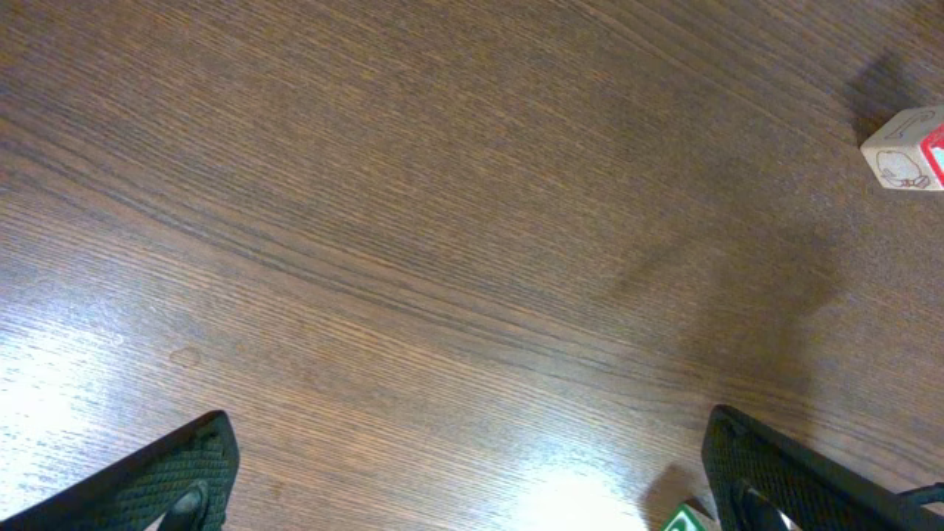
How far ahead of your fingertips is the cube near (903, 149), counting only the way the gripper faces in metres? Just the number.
0.162
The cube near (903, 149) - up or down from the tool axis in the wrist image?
up
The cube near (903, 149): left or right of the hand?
right
